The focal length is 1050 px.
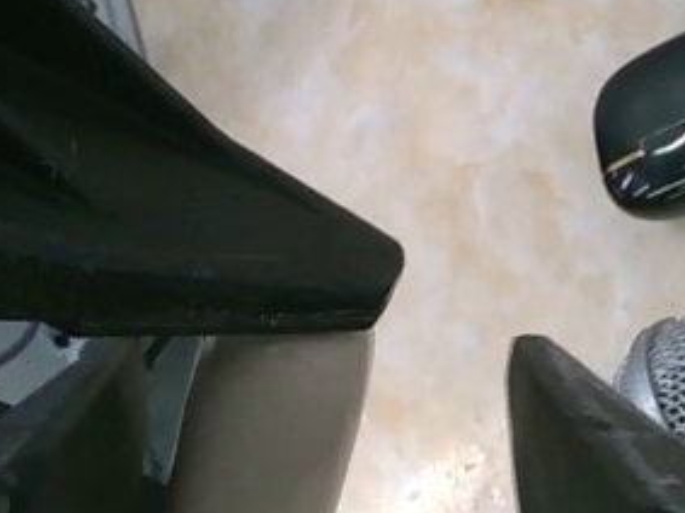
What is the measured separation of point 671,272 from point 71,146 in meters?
0.201

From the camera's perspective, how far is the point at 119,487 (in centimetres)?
13.0

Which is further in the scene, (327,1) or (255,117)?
(255,117)

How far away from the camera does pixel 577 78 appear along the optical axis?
317mm

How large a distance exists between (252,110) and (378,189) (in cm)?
10.2

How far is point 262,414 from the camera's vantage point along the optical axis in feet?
0.425

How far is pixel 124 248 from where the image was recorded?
110 mm

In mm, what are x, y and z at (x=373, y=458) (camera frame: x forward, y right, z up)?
(373, 11, -71)

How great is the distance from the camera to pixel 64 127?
0.126 metres

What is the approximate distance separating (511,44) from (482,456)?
13.3 centimetres

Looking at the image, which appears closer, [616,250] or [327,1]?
[616,250]

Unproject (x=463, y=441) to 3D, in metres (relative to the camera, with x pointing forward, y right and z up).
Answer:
(0.339, 0.039, -0.059)

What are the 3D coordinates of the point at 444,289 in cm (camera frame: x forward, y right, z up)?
(35.4, 3.4, -1.1)

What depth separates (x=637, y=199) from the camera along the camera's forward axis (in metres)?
0.270

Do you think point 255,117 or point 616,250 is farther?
point 255,117

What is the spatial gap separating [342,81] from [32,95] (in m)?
0.293

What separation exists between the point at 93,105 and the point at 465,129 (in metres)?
0.234

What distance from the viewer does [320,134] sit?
42.2 cm

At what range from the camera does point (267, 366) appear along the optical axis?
5.07 inches

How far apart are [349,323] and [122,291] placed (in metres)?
0.029

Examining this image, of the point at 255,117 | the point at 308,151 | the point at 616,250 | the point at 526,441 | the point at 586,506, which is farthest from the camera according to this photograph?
the point at 255,117

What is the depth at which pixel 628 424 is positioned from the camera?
0.353ft

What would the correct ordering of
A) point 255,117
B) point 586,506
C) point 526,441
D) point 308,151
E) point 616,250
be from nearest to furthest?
point 586,506, point 526,441, point 616,250, point 308,151, point 255,117
